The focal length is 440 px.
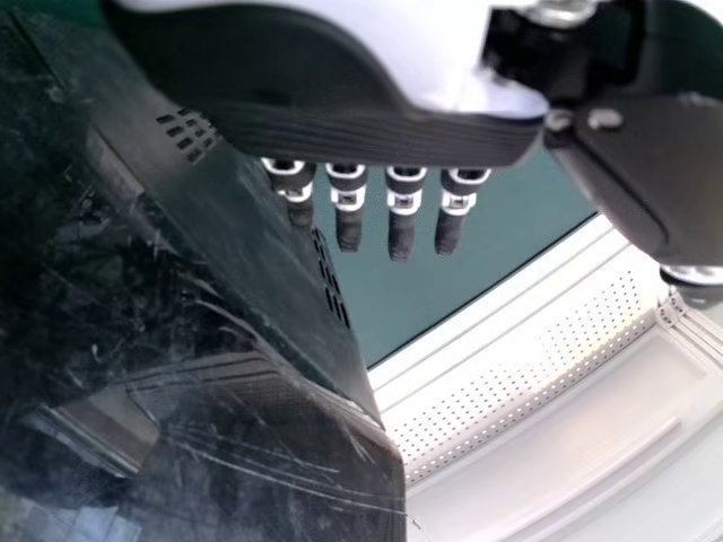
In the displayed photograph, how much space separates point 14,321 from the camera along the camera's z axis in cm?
7.2

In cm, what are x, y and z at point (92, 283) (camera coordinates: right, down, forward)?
(-6.8, 0.6, 9.5)

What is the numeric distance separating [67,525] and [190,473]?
0.034 meters

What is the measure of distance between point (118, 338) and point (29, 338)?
0.075 feet

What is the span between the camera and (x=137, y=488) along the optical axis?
8.1 centimetres

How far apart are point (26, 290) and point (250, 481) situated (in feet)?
0.243

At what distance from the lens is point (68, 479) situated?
0.069 metres

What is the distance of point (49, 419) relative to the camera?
7.1cm

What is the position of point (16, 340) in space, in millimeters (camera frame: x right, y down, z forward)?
(-73, 17, 71)

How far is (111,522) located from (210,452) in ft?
0.110

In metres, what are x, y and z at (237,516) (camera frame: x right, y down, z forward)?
(-0.034, 0.065, 0.097)

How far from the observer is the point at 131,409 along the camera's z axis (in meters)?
0.089

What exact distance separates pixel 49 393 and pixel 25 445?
12 millimetres

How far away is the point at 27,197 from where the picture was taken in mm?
86

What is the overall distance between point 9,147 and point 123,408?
2.75 inches

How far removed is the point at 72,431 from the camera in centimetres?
7.5

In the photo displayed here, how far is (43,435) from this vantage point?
0.069m

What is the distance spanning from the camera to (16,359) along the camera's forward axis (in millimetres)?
70
